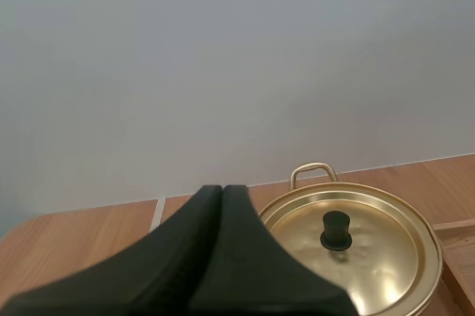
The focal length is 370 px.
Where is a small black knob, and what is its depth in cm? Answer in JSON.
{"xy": [335, 239], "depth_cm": 30.9}
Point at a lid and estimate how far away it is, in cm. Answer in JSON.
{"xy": [357, 236], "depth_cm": 32.0}
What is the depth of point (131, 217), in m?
0.503
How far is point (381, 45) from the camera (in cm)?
45.2
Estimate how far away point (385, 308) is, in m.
0.262
